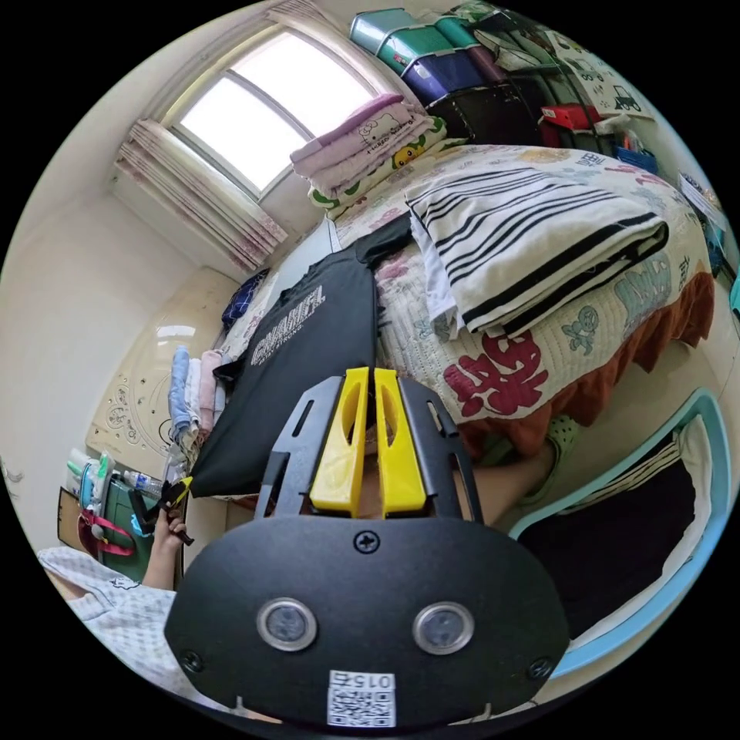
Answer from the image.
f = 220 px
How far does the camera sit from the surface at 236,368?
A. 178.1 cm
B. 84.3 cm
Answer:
B. 84.3 cm
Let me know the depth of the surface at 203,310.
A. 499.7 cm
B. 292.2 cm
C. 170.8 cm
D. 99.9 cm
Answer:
C. 170.8 cm
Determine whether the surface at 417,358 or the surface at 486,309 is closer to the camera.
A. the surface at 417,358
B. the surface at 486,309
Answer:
B. the surface at 486,309
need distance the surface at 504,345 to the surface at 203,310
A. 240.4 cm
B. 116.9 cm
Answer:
A. 240.4 cm
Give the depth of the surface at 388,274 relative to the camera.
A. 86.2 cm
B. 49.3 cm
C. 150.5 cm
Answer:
B. 49.3 cm
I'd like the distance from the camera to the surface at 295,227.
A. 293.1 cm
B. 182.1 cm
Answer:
B. 182.1 cm
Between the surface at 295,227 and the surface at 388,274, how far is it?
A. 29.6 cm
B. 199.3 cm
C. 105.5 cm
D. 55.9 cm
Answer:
B. 199.3 cm
